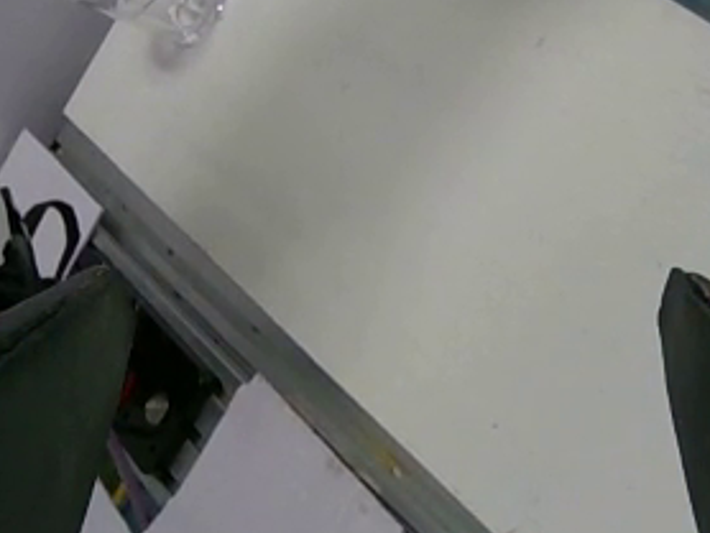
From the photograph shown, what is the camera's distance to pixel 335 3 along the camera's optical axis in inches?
24.81

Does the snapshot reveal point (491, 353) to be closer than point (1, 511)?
No

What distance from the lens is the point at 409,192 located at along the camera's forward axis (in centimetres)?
53.0

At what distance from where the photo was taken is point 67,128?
848mm

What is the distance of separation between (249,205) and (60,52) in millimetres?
347

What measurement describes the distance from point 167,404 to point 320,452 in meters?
0.13

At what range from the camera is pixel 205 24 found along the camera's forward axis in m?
0.73

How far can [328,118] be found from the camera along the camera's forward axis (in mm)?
599

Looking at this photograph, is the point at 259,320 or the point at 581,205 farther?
the point at 259,320

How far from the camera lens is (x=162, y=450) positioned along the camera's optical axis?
1.982ft

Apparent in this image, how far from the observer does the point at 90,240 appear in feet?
2.49

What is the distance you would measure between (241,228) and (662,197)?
0.29m

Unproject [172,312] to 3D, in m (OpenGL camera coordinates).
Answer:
(-0.115, -0.028, -0.654)

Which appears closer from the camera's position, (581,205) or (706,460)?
(706,460)

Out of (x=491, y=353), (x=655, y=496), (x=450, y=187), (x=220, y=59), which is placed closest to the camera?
(x=655, y=496)

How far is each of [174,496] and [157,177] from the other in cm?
23.7

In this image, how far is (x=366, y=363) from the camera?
1.695ft

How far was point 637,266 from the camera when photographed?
41.6cm

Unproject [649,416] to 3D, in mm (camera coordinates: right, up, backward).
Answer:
(117, -60, -394)

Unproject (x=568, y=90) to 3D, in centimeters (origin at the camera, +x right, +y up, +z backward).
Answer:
(10.3, 8.5, -47.0)

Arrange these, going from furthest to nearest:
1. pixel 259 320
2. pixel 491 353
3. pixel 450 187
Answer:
1. pixel 259 320
2. pixel 450 187
3. pixel 491 353

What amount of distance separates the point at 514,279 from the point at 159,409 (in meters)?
0.25

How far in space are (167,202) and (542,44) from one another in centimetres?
31.2
